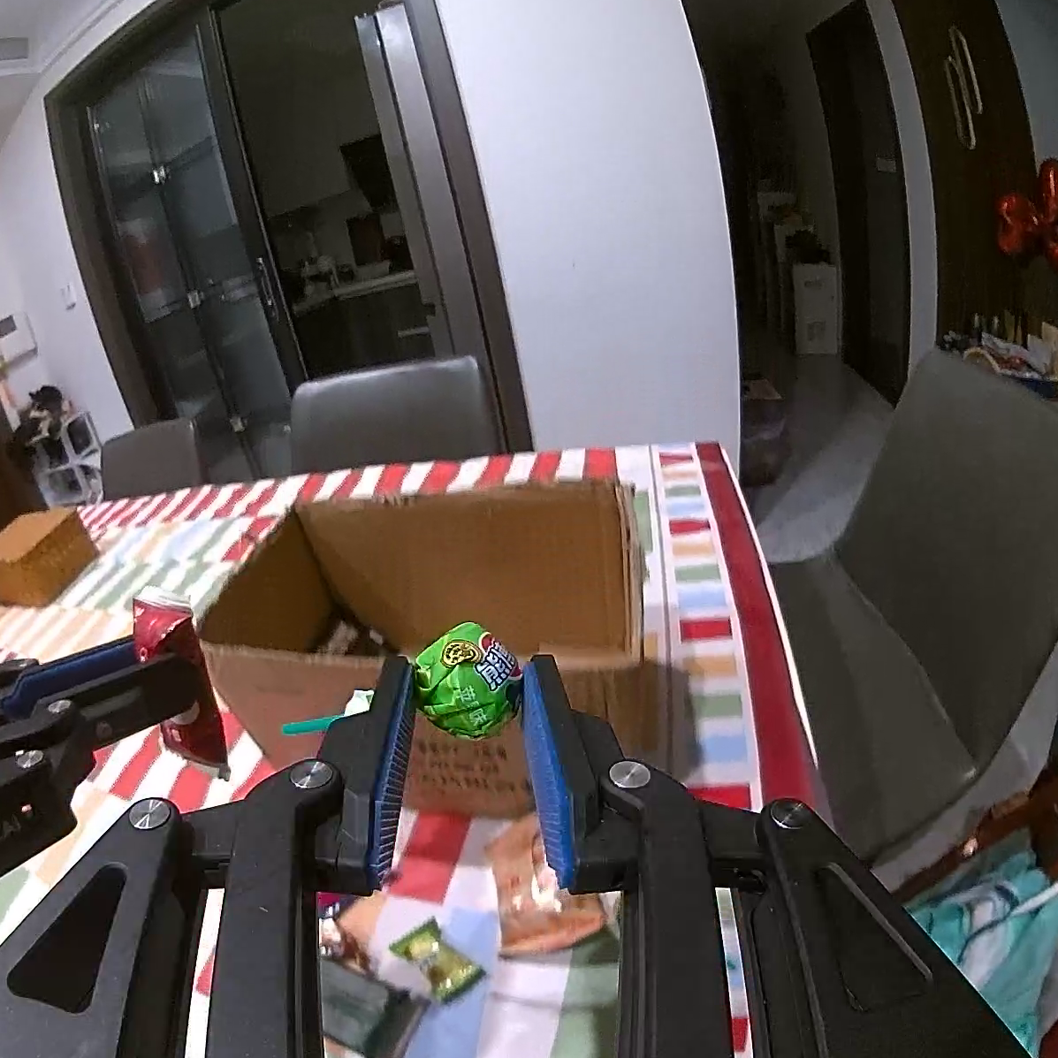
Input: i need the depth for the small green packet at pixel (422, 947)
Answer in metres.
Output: 0.222
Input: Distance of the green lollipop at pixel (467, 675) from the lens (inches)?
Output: 4.5
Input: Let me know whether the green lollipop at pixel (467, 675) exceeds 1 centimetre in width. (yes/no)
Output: yes
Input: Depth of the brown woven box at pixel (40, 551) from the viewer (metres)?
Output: 0.652
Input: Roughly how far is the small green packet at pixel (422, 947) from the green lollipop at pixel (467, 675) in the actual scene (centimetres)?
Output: 21.8
